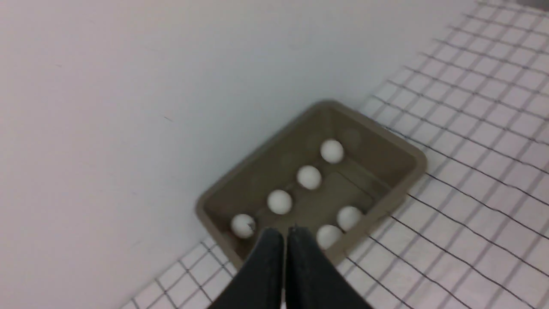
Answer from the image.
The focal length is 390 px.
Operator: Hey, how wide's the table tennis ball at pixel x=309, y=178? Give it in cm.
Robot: 4 centimetres
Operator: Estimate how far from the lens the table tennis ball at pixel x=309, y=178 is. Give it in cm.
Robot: 63 centimetres
